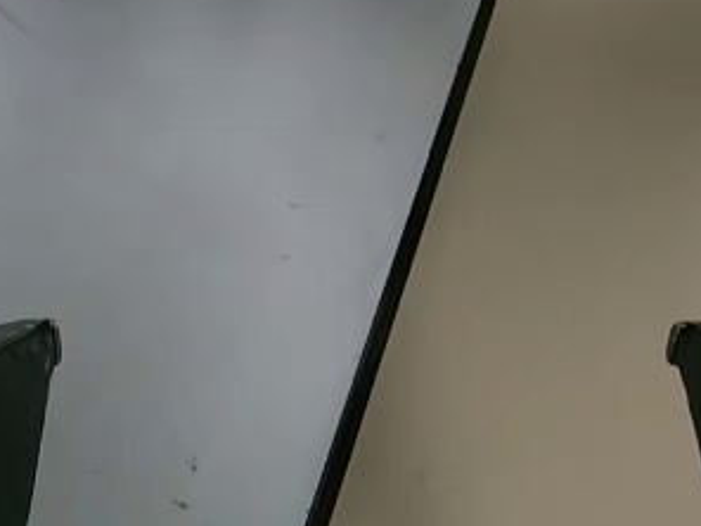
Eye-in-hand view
> How far does the camera sit from the spot at column 223, row 148?
Options: 2.1 inches | 7.1 inches | 3.9 inches
7.1 inches
> The spot at column 264, row 41 and the spot at column 114, row 129: which is further from the camera?
Options: the spot at column 264, row 41 | the spot at column 114, row 129
the spot at column 264, row 41
> Is it the spot at column 275, row 292 or the spot at column 690, row 387 that's closer to the camera?
Options: the spot at column 690, row 387 | the spot at column 275, row 292
the spot at column 690, row 387
> I'd like the distance from the camera to the spot at column 17, row 24.
Options: 3.6 inches | 6.4 inches
6.4 inches
> Are the camera and the spot at column 81, row 209 separated by more than 3 inches?
Options: Yes | No
Yes
> Find the distance between the spot at column 275, row 292 and the spot at column 114, row 129.
Options: 7.4 inches | 0.8 inches | 3.5 inches | 1.7 inches
1.7 inches
